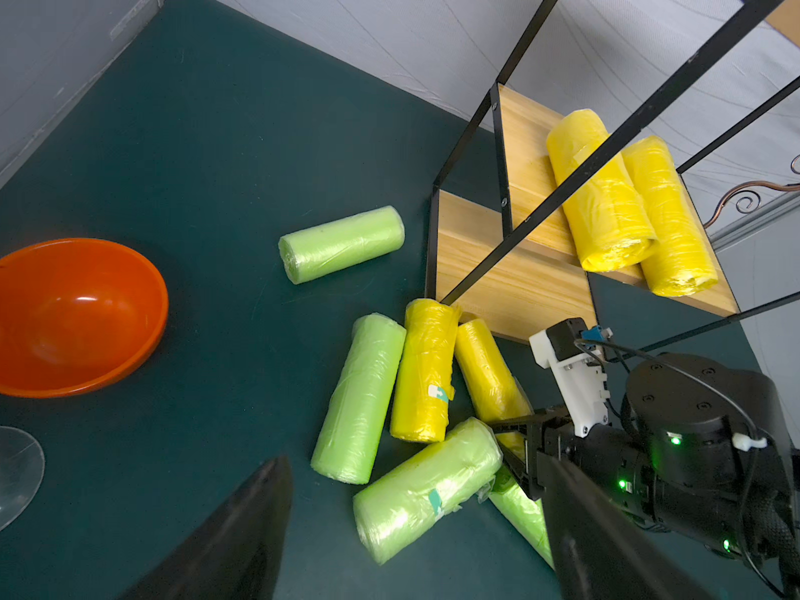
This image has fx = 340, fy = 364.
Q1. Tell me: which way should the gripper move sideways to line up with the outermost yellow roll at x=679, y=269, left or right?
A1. right

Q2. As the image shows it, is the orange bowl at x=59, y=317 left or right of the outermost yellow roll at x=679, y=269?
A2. left

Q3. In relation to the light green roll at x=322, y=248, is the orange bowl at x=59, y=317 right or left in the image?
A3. left

